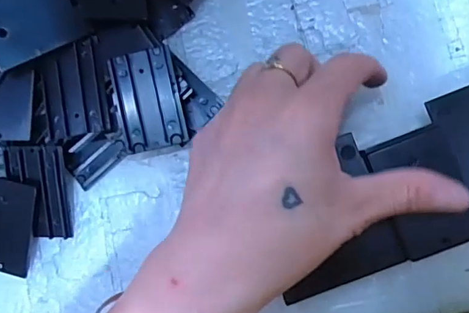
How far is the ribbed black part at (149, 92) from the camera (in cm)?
26.5
